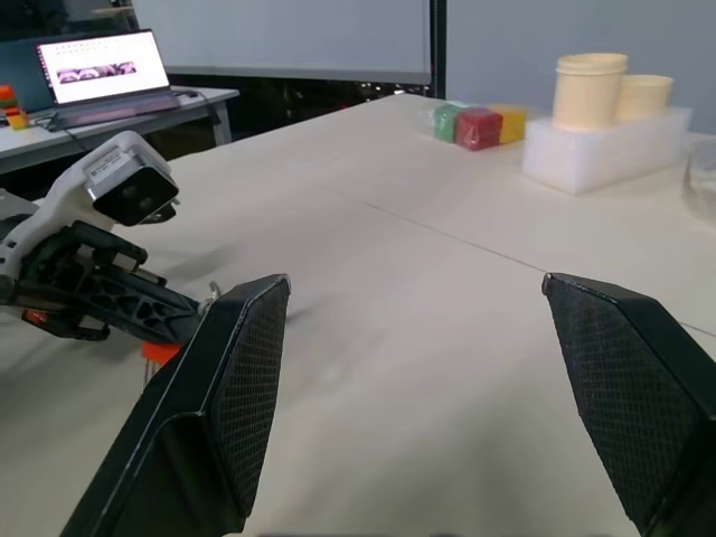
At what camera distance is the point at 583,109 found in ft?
1.37

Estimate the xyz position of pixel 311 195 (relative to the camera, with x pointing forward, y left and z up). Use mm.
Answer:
(467, 44, 77)

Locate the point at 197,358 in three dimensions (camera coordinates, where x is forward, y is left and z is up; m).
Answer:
(0.066, 0.023, -0.014)

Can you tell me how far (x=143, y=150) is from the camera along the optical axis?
246 millimetres

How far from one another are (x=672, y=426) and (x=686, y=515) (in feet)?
0.04

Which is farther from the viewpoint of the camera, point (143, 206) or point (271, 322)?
point (143, 206)

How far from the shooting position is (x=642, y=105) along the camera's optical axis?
1.420ft

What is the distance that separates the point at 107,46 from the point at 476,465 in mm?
1422

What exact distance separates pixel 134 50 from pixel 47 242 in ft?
4.09

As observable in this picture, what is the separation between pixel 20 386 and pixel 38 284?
0.254ft

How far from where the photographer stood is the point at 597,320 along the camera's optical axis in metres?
0.08

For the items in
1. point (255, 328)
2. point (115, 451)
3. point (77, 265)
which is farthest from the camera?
point (77, 265)

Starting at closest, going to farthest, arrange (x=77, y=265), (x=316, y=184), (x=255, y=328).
(x=255, y=328) < (x=77, y=265) < (x=316, y=184)

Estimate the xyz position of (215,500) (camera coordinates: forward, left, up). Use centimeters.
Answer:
(6.6, 2.1, -3.5)

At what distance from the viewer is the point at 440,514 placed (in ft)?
0.55

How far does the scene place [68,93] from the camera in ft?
3.92

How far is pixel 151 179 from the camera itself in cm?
24.2

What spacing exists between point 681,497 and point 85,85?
148.8 centimetres

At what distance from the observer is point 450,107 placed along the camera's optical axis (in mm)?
572

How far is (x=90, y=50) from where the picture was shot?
1.18 metres

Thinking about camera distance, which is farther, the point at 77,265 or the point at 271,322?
the point at 77,265

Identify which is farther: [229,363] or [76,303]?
[76,303]
